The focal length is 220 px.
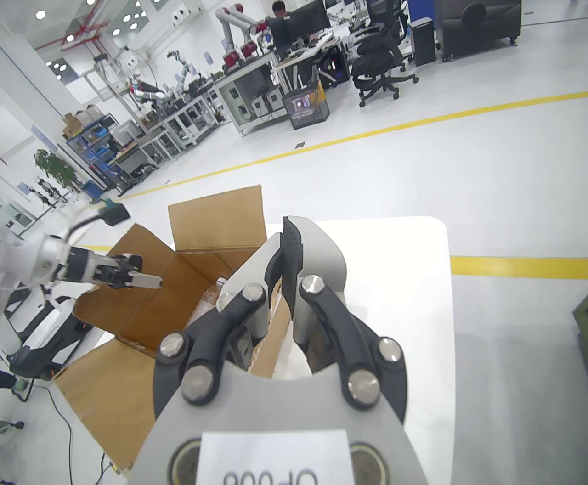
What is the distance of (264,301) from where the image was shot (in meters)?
0.086

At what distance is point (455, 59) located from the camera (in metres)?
2.423

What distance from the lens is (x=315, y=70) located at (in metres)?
2.861

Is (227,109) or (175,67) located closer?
(227,109)

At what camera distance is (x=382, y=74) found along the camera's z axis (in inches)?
93.67

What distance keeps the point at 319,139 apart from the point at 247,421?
2.747 metres

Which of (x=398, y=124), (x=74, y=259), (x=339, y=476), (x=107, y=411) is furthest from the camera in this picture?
(x=398, y=124)

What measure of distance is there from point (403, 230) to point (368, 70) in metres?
2.684

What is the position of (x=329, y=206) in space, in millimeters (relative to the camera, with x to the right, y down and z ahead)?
(341, -217, 1655)

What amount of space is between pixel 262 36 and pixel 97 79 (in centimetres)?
425.2

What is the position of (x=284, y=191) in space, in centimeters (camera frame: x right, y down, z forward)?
(0.4, -41.2, 207.2)

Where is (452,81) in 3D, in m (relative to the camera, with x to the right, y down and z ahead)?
(1.769, -1.605, 2.092)

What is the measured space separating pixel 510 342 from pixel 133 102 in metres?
6.777

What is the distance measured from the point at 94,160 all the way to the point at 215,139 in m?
2.700

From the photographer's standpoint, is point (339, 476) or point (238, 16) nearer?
point (339, 476)

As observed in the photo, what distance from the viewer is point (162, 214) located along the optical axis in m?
2.991

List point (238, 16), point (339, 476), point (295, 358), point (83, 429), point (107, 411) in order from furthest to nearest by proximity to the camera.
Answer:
point (238, 16)
point (83, 429)
point (295, 358)
point (107, 411)
point (339, 476)

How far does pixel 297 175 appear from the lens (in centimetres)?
217.3

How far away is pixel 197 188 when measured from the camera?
10.136ft

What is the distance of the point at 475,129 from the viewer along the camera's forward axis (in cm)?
149.7

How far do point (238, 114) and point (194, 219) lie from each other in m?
3.798

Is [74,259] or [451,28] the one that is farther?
[451,28]

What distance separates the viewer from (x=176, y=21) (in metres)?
4.552
